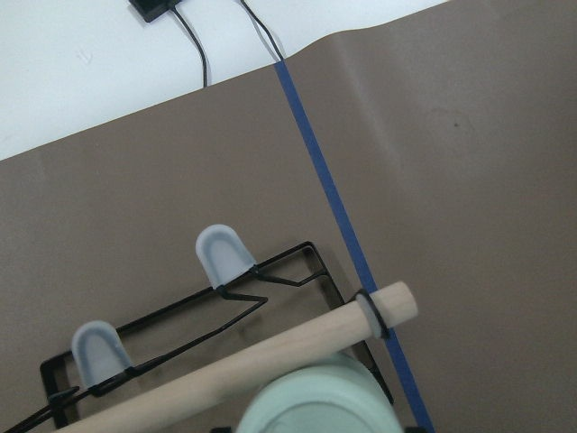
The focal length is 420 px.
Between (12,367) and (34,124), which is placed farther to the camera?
(34,124)

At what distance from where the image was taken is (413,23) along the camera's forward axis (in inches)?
15.20

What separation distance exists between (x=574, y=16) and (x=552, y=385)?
320 millimetres

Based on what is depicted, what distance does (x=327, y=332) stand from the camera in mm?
147

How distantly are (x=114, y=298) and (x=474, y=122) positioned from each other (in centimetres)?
33.5

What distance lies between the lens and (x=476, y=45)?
0.38 m

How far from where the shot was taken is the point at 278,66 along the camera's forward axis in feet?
1.26

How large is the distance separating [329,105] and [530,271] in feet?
0.69

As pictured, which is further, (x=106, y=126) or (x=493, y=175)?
(x=106, y=126)

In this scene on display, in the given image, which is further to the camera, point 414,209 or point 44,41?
point 44,41

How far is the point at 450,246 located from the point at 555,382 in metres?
0.12

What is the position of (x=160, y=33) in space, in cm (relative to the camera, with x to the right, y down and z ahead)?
(-16.0, -23.2, 52.6)

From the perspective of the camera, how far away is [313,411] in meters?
0.15

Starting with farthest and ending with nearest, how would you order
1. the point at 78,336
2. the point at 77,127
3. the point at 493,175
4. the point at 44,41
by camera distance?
the point at 44,41 > the point at 77,127 > the point at 493,175 > the point at 78,336

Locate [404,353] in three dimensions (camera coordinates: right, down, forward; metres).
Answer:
(0.087, 0.101, 0.314)

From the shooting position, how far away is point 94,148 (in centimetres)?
37.8

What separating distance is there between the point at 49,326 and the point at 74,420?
0.251ft

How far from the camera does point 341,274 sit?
0.33 metres

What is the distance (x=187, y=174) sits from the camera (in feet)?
1.20

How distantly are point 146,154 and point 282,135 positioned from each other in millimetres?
122

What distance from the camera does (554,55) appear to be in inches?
14.48

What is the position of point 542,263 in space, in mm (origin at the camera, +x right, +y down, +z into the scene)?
(197, 35, 323)

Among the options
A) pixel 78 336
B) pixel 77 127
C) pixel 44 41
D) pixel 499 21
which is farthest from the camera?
pixel 44 41
